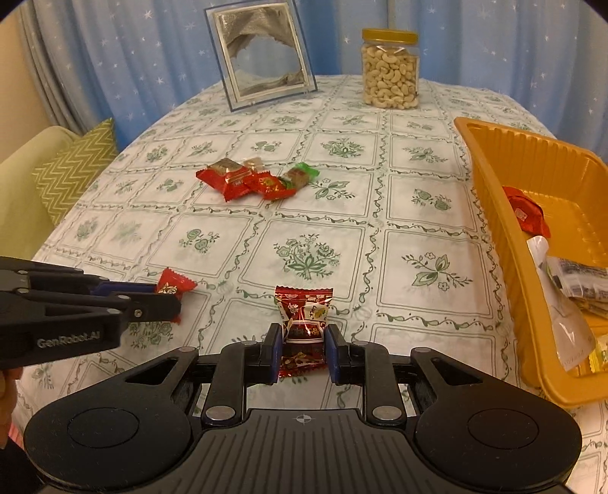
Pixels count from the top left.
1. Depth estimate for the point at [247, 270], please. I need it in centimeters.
It's 21 cm away.
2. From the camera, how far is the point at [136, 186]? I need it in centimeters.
Roughly 34 cm.
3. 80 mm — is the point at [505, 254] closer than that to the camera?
no
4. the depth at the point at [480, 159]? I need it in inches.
The depth is 7 in.
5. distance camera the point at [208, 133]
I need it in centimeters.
About 40 cm.
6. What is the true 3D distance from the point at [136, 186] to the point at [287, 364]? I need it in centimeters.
Roughly 34 cm in a straight line.
